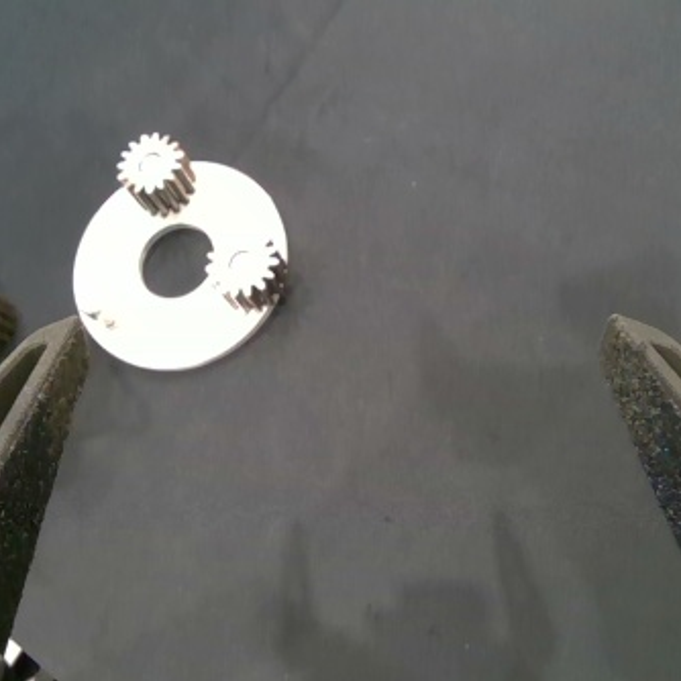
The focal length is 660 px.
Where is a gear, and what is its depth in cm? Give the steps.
Pixel: (158, 176)
Opposite edges: (130, 144), (186, 200)
Size in pixels = sqrt((186 - 130)**2 + (200 - 144)**2) = 79 px
Physical size ~ 4.7 cm
Distance from the camera = focal length * physical size / size in pixels = 660 * 4.7 / 79 = 39.3 cm
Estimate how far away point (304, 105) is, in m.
0.428
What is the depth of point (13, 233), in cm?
45.2
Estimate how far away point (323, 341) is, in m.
0.384
